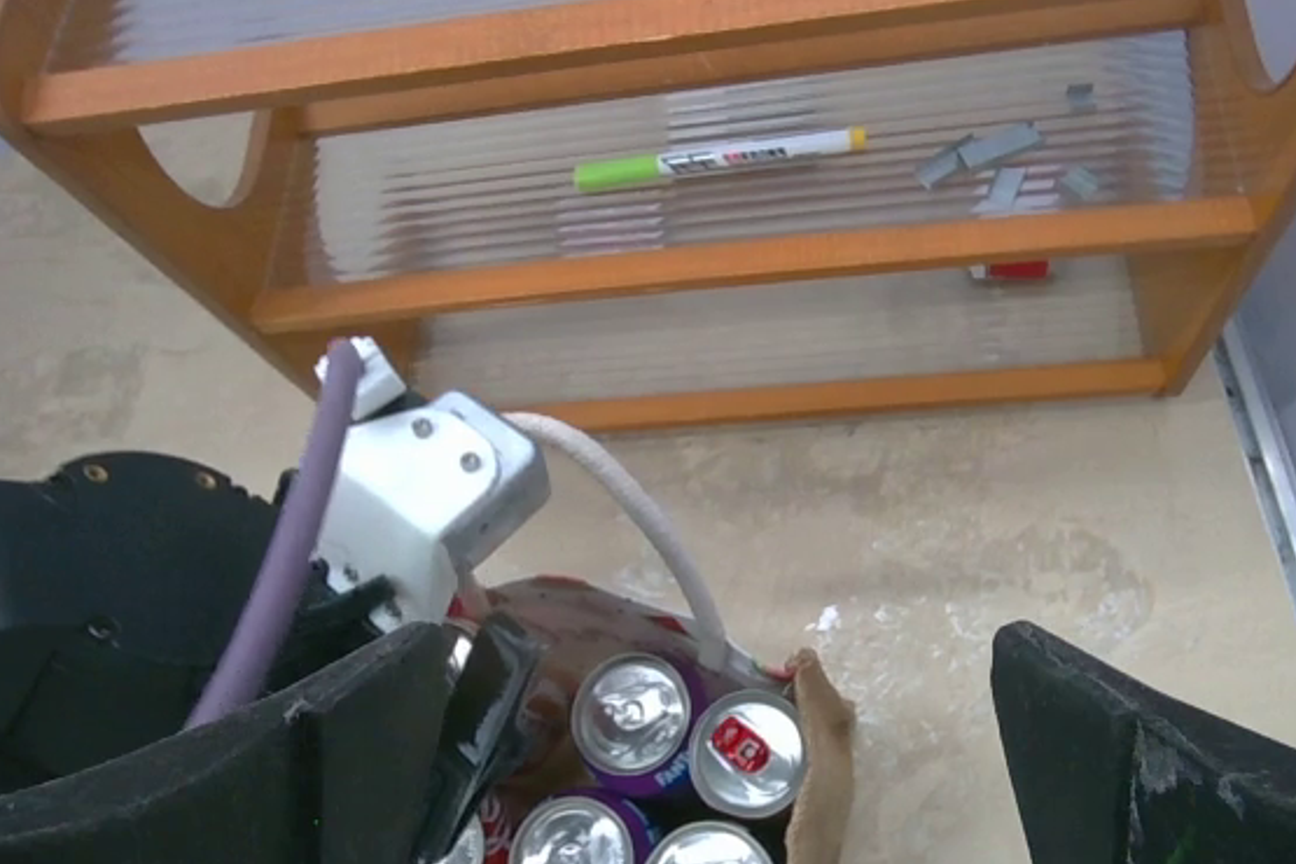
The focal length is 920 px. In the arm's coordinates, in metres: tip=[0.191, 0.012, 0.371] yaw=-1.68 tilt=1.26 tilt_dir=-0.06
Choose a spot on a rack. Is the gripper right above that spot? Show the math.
Rack: pixel (757, 253)
Spot straight below the gripper: (813, 788)
Offset right in the picture ≈ -0.015 m
Offset up in the picture ≈ 0.235 m
Picture right, in the arm's axes = (cos(yaw), sin(yaw)) = (cos(-1.68), sin(-1.68)) = (-0.109, -0.994)
Picture up, in the arm's axes = (-sin(yaw), cos(yaw)) = (0.994, -0.109)
Move = offset right × picture right + offset up × picture up = -0.015 × (-0.109, -0.994) + 0.235 × (0.994, -0.109) = (0.235, -0.011) m
Target = tip + move = (0.191, 0.012) + (0.235, -0.011) = (0.426, 0.001) m
Length of the move = √(0.235² + (-0.011)²) = 0.235 m
Lined up (within 0.02 m)? 0.235 ≥ 0.02, so no
